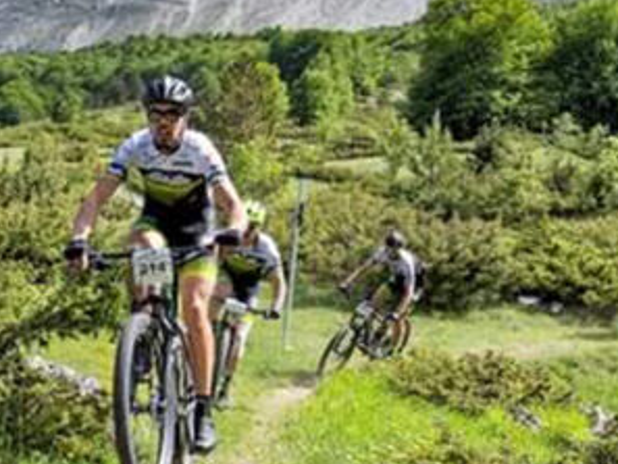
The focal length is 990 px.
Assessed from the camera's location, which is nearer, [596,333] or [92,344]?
[92,344]

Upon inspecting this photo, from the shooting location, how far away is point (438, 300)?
95.3 ft

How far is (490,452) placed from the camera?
16.3 m

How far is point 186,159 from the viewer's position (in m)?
8.12

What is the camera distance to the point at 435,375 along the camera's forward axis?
19.6m

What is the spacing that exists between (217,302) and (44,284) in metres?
11.0

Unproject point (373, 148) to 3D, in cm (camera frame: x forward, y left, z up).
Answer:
(6944, -423, 573)

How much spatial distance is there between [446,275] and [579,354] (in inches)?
267

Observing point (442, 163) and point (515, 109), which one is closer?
point (442, 163)

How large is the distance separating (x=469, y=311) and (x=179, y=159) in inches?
852

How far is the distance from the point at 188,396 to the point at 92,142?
63.7 meters

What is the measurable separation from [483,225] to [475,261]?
3.17 metres

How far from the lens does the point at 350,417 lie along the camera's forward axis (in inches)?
647

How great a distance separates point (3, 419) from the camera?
355 inches

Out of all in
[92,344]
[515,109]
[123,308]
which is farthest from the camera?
[515,109]

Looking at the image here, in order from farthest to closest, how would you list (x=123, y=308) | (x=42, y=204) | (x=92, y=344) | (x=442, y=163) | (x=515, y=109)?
(x=515, y=109), (x=442, y=163), (x=42, y=204), (x=92, y=344), (x=123, y=308)

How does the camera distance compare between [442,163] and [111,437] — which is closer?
[111,437]

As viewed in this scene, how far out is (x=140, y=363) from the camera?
774cm

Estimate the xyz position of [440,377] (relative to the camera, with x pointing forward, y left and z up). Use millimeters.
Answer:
(19462, -2424, -2777)

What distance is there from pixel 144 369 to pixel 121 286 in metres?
3.45

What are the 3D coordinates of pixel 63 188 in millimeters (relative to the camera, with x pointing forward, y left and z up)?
(36618, 9342, 1664)

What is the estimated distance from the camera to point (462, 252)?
29301 millimetres

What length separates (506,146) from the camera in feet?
152
